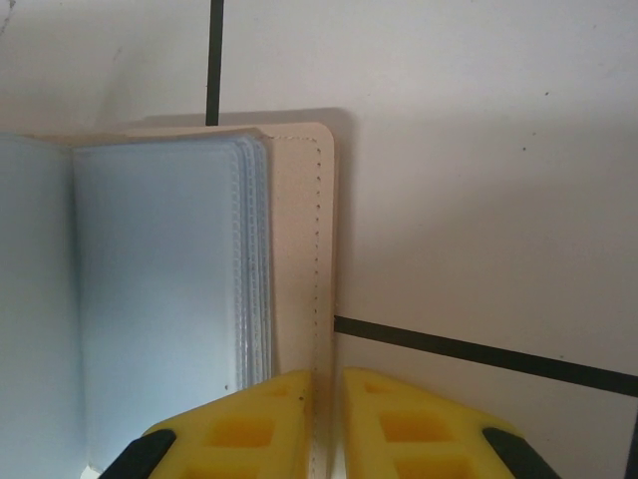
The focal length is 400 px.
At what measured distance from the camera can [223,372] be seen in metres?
0.093

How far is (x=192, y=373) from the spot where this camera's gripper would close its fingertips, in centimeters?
3.3

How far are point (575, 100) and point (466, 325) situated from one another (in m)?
0.047

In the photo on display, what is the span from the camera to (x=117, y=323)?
0.340 ft

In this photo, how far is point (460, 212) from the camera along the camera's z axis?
79 mm

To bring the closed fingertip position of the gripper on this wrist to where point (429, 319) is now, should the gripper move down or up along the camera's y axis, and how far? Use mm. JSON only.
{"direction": "up", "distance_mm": 18}

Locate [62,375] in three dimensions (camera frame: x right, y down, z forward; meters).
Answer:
(-0.068, 0.035, 0.104)

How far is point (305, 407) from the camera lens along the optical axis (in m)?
0.080

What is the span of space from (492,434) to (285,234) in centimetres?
5.4

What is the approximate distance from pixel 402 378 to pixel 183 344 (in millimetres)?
53

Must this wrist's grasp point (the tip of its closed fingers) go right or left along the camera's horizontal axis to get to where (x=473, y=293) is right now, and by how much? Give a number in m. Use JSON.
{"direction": "right", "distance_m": 0.029}

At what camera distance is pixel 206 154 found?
88mm

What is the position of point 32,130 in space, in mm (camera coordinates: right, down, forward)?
(-93, -37, 127)

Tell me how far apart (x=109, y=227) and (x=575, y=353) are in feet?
0.359

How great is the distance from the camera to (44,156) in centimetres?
9.6

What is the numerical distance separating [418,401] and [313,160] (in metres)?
0.053

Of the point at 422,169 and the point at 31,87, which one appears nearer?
the point at 422,169

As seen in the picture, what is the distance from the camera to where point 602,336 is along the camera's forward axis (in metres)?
0.072

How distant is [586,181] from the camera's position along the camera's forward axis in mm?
70

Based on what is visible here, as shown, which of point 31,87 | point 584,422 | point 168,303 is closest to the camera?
point 584,422

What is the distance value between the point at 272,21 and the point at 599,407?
105mm

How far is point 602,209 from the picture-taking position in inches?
2.75

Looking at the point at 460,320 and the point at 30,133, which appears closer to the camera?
the point at 460,320

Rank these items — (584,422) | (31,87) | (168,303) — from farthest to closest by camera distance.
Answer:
(31,87) → (168,303) → (584,422)

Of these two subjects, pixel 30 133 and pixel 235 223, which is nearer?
pixel 235 223

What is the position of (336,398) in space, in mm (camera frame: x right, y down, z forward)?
(4, 36, 91)

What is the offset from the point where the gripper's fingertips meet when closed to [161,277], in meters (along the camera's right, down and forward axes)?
(-0.041, -0.026, 0.003)
